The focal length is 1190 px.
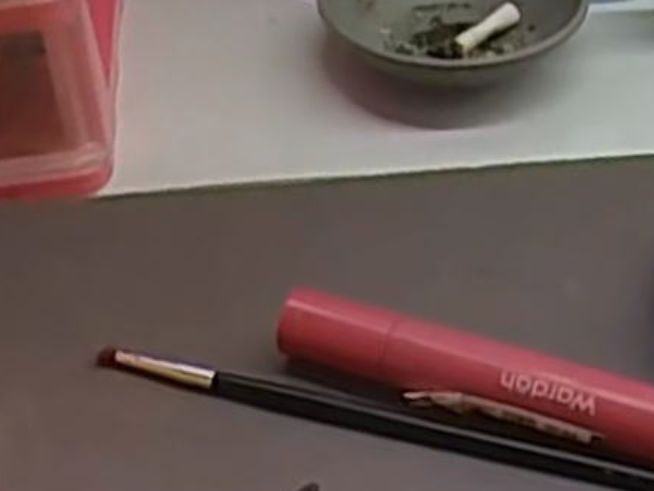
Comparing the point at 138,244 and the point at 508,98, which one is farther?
the point at 508,98

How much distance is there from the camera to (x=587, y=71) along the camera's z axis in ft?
1.335

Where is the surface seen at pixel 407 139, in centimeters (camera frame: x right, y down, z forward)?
(2.6, -3.4, 38.8)

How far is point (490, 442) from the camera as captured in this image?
0.282 meters

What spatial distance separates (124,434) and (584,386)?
0.112 meters

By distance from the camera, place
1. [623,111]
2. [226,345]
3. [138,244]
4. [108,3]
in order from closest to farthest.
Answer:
[226,345] → [138,244] → [623,111] → [108,3]

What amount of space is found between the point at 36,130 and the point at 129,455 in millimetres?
128

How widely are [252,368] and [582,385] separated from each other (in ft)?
0.277

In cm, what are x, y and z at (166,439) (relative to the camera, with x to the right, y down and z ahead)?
(-3.9, 4.7, 29.1)

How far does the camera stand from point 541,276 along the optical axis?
0.328 m

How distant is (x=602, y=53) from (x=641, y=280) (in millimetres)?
119

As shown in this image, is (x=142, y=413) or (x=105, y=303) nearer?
(x=142, y=413)

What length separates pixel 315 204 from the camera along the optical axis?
35.7cm

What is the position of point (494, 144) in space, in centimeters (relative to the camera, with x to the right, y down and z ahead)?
(5.5, -3.3, 38.9)

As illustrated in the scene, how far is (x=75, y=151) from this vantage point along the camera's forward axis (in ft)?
1.217

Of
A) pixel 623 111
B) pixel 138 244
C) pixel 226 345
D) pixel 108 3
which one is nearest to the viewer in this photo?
pixel 226 345

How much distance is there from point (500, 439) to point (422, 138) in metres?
0.135

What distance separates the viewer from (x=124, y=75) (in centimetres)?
42.5

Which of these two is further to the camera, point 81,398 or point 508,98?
point 508,98

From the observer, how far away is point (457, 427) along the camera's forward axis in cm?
28.6

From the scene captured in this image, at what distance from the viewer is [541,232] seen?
341mm

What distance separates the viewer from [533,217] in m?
0.348
